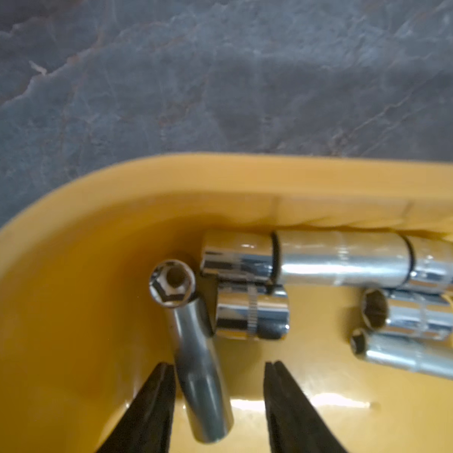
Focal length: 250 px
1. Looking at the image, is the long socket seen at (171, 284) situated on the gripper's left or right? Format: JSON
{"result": "left"}
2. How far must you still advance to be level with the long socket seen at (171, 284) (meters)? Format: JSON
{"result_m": 0.006}
